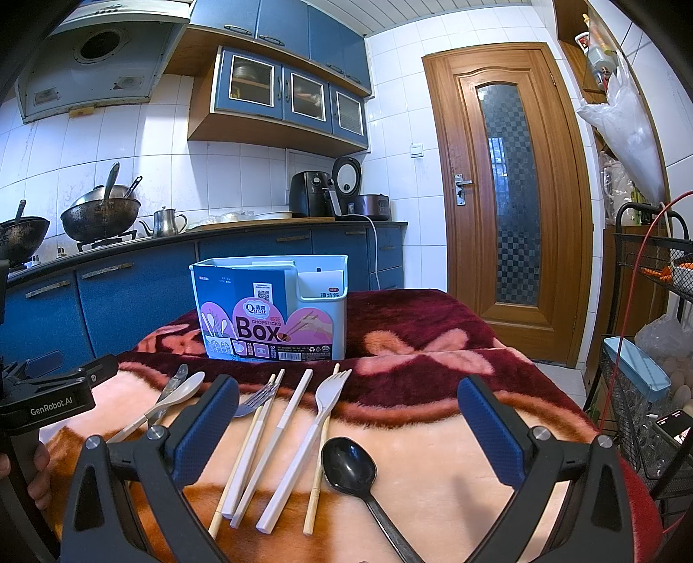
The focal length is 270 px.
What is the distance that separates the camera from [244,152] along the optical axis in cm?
121.7

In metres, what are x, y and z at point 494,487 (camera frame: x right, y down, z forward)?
(0.082, 0.104, 0.104)

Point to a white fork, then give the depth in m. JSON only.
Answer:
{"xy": [327, 399], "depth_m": 0.201}

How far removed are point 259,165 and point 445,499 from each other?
5.178 ft

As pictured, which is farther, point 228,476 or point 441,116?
point 441,116

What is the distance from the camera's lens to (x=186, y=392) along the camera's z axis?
0.674 feet

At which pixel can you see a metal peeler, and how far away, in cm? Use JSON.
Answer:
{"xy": [171, 386], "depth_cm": 22.2}

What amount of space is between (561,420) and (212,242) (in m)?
0.844

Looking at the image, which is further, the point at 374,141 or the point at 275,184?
the point at 374,141

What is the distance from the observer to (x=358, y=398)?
21.6cm

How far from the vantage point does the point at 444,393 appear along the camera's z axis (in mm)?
207

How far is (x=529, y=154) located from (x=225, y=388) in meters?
1.567

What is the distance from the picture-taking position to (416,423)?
17.5cm

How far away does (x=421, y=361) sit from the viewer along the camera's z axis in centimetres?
26.4

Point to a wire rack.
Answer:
[653,249]

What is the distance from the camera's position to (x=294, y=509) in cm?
10.8

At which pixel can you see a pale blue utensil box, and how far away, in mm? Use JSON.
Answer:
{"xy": [321, 282], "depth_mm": 329}

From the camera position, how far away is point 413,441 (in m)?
0.157

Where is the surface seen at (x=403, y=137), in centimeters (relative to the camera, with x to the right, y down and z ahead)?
(35.0, -102.6, 141.5)

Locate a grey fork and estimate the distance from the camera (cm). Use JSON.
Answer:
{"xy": [256, 401], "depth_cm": 21.0}

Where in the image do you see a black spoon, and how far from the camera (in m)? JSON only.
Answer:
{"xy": [349, 466], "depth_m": 0.128}

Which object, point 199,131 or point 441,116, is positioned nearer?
point 199,131

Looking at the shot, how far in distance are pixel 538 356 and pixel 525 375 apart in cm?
136.9
